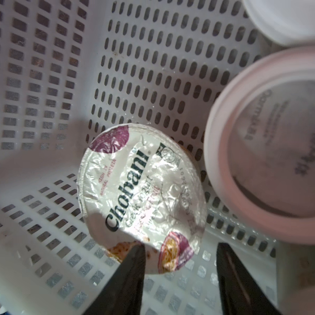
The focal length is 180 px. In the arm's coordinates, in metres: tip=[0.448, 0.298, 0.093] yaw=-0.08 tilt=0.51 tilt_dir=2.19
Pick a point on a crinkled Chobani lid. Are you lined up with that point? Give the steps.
Crinkled Chobani lid: at (142, 188)
Where the gripper would land: (187, 241)
Error right in the picture ≈ -0.031 m
Error up in the picture ≈ 0.029 m
Picture right, in the arm's axes = (cos(yaw), sin(yaw)) = (cos(-0.08), sin(-0.08)) = (0.997, -0.080)
Picture up, in the arm's axes = (-sin(yaw), cos(yaw)) = (0.080, 0.997)
Move = error right × picture right + error up × picture up = -0.031 × (0.997, -0.080) + 0.029 × (0.080, 0.997) = (-0.029, 0.031) m
Goal = tip + move = (0.448, 0.298) + (-0.029, 0.031) = (0.419, 0.329) m
Length of the move = √((-0.029)² + 0.031²) = 0.042 m
Lined up (within 0.02 m)? 0.042 ≥ 0.02, so no
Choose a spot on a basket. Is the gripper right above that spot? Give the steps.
Basket: at (11, 191)
Where the gripper would land: (187, 241)
Error right in the picture ≈ -0.160 m
Error up in the picture ≈ 0.015 m
Picture right, in the arm's axes = (cos(yaw), sin(yaw)) = (cos(-0.08), sin(-0.08)) = (0.997, -0.080)
Picture up, in the arm's axes = (-sin(yaw), cos(yaw)) = (0.080, 0.997)
Move = error right × picture right + error up × picture up = -0.160 × (0.997, -0.080) + 0.015 × (0.080, 0.997) = (-0.158, 0.028) m
Goal = tip + move = (0.448, 0.298) + (-0.158, 0.028) = (0.290, 0.326) m
Length of the move = √((-0.158)² + 0.028²) = 0.160 m
Lined up (within 0.02 m)? 0.160 ≥ 0.02, so no
